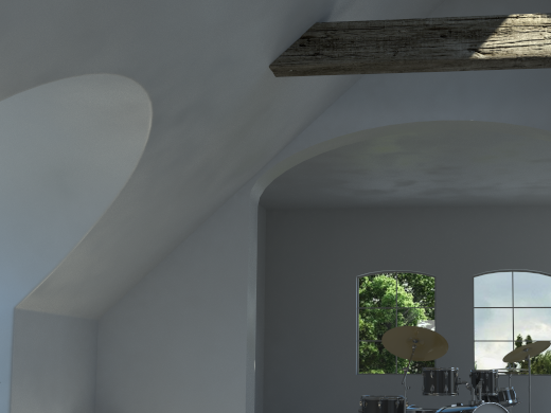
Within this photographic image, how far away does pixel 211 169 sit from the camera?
5.69 m

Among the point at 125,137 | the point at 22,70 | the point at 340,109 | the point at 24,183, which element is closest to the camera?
the point at 22,70

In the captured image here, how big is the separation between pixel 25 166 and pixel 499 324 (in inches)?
286

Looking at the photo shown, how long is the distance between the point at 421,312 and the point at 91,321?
18.7 feet

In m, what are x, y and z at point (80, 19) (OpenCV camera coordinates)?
(-0.71, -0.68, 3.60)

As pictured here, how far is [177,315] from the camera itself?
247 inches

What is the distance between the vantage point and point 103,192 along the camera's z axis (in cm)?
504

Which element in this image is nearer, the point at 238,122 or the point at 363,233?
the point at 238,122

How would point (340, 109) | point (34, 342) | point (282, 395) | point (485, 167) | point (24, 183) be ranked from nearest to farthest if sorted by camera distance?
point (24, 183) < point (34, 342) < point (340, 109) < point (485, 167) < point (282, 395)

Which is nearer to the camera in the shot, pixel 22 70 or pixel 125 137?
pixel 22 70

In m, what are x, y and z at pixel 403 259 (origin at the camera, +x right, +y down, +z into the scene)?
(1.53, 0.64, 11.18)

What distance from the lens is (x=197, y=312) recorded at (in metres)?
6.24

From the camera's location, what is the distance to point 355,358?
11.1 m

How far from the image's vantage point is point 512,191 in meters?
10.1

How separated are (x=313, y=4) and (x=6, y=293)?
228 centimetres

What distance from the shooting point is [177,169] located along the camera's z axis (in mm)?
5332

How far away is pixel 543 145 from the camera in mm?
8092

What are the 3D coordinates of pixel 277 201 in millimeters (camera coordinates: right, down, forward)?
(23, -52, 11055)

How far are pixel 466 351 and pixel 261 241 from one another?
109 inches

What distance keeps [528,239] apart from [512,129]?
5.04 metres

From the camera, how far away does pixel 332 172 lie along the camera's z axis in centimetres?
937

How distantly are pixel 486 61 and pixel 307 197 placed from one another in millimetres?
5913

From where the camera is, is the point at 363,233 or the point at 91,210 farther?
the point at 363,233
